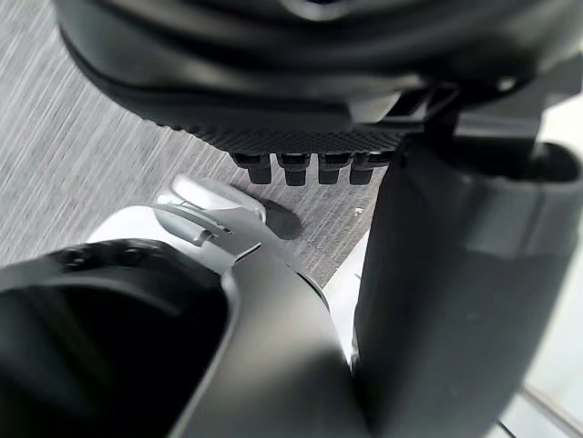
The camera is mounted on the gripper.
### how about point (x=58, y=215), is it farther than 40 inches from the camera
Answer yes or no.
no

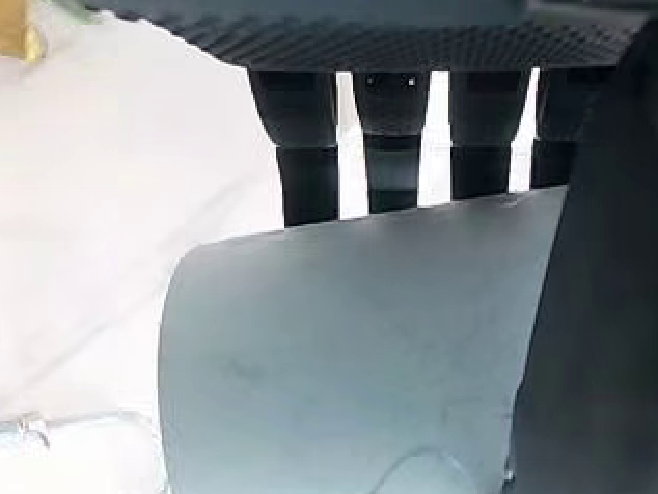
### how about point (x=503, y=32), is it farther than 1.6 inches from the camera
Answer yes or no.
yes

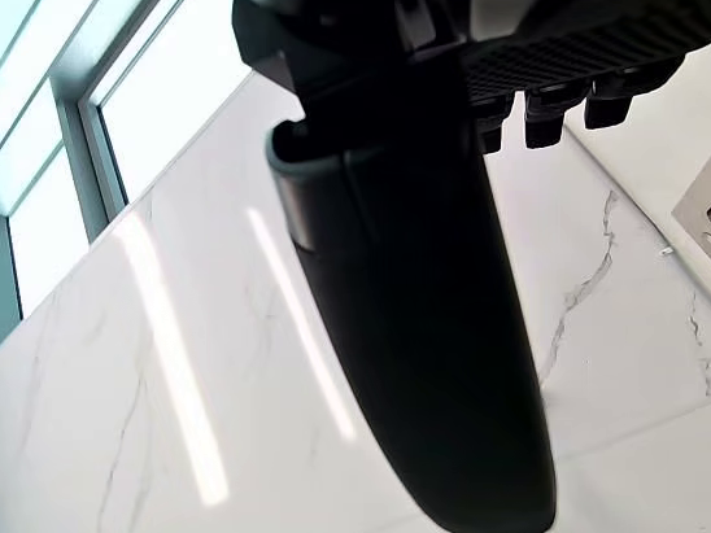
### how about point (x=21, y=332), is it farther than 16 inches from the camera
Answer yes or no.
yes

